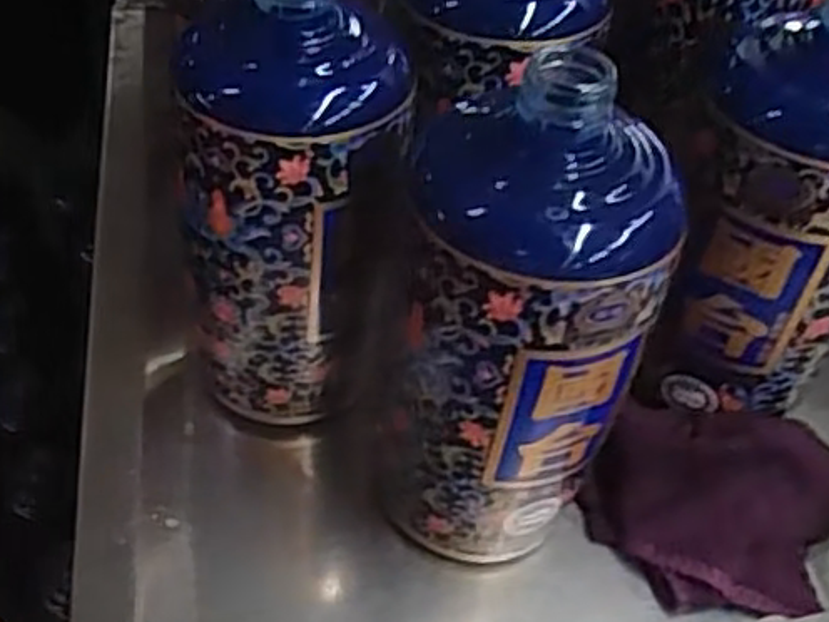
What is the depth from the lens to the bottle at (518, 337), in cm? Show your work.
Edges: (551, 46), (515, 562)
Real size parallel to the image plane ≈ 16.7 cm
Size in the image = √((551 - 515)² + (562 - 46)²) = 517 px
Focal length ≈ 1010 px
Distance from the camera = focal length × real size / size in the image = 1010 × 16.7 / 517 = 32.6 cm
